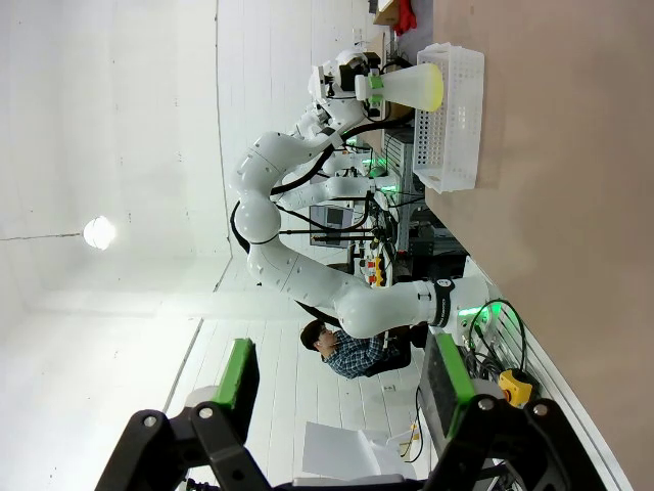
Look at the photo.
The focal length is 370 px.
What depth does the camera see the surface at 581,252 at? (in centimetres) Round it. The depth is 37 centimetres.
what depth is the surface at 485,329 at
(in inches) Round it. Its depth is about 34 inches.
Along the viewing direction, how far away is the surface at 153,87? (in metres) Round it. Somewhere near 3.98 metres.
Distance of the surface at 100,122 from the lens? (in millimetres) The surface at 100,122 sits about 4045 millimetres away.
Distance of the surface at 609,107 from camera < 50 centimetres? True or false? True
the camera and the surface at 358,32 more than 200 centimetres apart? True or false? True
